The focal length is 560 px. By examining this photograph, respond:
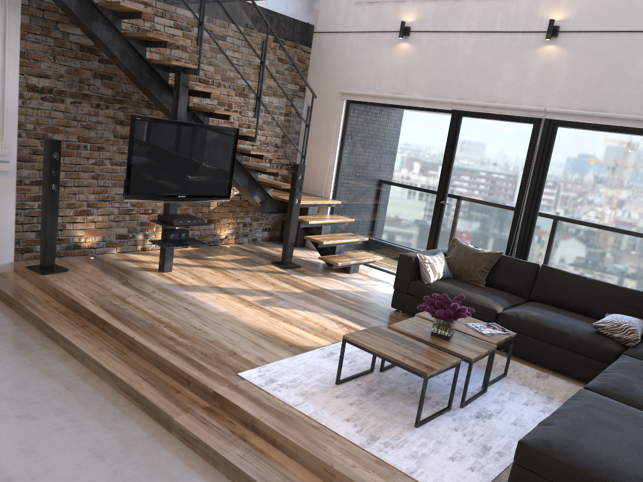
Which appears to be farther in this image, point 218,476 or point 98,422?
point 98,422

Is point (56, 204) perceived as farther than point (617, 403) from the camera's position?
Yes

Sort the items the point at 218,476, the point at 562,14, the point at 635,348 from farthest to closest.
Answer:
the point at 562,14, the point at 635,348, the point at 218,476

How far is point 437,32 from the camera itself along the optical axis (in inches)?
246

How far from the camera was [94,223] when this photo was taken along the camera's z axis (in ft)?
19.0

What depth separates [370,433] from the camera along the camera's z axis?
3.15 m

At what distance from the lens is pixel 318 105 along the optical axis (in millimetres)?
7470

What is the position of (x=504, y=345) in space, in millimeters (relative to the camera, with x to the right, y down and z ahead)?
(1547, 811, 4706)

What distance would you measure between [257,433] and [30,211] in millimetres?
3499

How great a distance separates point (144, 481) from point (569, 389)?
3080 millimetres

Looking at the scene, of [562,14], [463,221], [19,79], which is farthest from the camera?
[463,221]

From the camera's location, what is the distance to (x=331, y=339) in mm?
4496

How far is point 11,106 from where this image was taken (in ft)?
16.2

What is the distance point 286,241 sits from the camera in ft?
21.3

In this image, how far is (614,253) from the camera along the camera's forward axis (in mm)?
5306

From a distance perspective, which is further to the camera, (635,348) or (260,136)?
(260,136)

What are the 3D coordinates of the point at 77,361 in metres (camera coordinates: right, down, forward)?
(-1.72, 0.79, 3.93)

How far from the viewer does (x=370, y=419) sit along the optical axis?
3300 millimetres

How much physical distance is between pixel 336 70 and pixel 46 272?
4292 millimetres

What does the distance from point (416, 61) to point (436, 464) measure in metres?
4.87

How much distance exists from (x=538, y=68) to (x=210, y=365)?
14.1 feet

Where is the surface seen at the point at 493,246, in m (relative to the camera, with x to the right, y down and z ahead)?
(1.88, -0.04, 6.09)

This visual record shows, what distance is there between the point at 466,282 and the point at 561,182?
1.40 m
